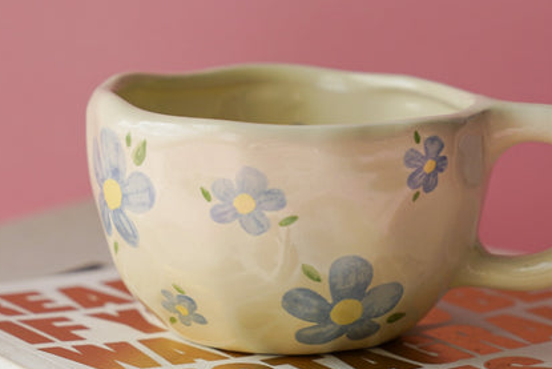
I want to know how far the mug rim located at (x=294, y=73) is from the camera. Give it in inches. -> 21.1 inches
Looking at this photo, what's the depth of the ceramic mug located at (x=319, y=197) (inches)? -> 17.0 inches
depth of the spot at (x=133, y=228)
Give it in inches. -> 17.7 inches
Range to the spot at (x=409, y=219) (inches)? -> 17.4 inches
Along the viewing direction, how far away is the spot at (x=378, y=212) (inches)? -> 17.2 inches
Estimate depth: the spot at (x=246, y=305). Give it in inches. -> 17.5 inches
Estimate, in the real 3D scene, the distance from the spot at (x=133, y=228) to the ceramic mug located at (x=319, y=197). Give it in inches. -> 2.0 inches
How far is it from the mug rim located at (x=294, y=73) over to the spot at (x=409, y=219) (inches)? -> 4.2 inches
